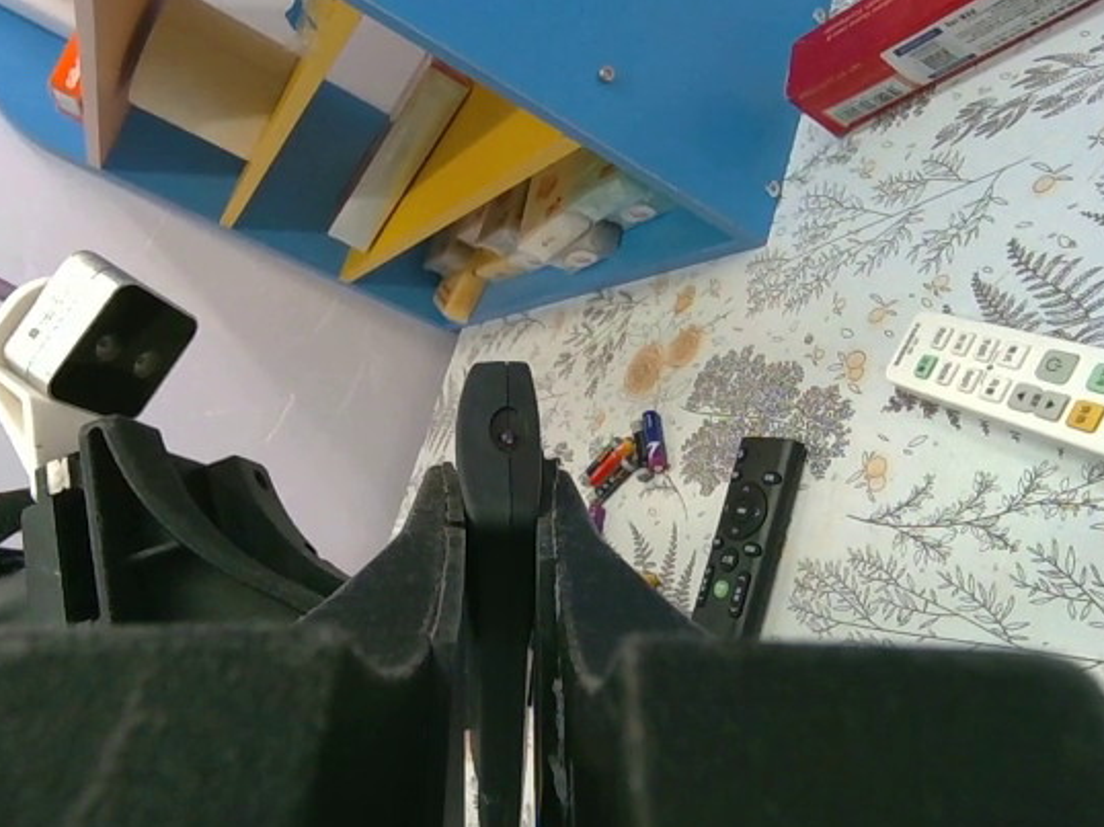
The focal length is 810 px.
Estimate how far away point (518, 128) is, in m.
0.522
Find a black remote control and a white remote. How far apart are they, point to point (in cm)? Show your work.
Black remote control: pixel (768, 470), depth ≈ 39.7 cm
White remote: pixel (1092, 399), depth ≈ 27.1 cm
Gap in the image plane ≈ 8.0 cm
Depth gap = 39.7 - 27.1 = 12.6 cm
Total distance = √(gap in the image plane² + depth gap²) = √(8.0² + 12.6²) = 14.9 cm
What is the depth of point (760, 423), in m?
0.434
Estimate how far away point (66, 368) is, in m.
0.237
